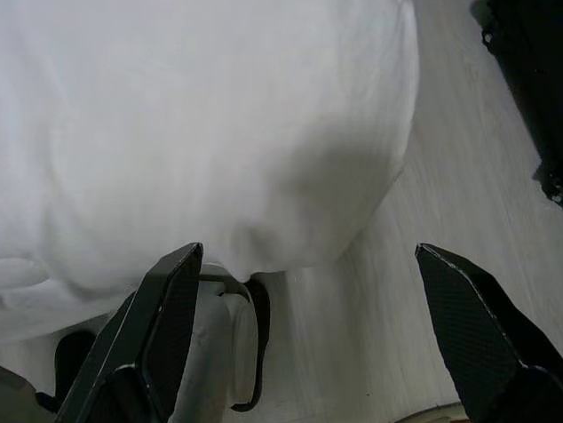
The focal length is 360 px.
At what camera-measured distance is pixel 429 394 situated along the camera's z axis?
22.79 inches

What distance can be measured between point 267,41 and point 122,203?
103mm

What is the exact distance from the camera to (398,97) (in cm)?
19.9

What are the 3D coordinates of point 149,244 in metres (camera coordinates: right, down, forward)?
(-0.070, 0.017, 0.192)

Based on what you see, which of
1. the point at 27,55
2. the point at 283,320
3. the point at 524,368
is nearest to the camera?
the point at 524,368

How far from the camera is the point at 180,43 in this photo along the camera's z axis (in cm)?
16.3

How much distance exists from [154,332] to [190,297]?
0.084ft

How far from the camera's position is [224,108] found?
16.8cm

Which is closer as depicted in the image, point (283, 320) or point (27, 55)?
point (27, 55)

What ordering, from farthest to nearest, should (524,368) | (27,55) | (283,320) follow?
(283,320), (27,55), (524,368)

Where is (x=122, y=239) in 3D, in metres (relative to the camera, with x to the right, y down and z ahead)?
(-0.082, 0.014, 0.186)

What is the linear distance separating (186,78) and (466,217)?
639 millimetres

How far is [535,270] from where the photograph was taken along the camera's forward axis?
67.2cm

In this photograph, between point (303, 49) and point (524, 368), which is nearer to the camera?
point (524, 368)

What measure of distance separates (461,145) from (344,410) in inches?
20.25

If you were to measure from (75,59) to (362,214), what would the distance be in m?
0.180

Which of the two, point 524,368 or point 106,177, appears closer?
point 524,368

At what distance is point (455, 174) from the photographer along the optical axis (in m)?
0.678

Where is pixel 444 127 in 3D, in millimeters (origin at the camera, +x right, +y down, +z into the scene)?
(312, -161, 690)

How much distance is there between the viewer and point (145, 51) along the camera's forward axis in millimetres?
162

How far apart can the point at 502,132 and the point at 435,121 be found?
0.439 ft

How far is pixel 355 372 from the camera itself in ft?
1.902

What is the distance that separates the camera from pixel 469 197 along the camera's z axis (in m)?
0.676
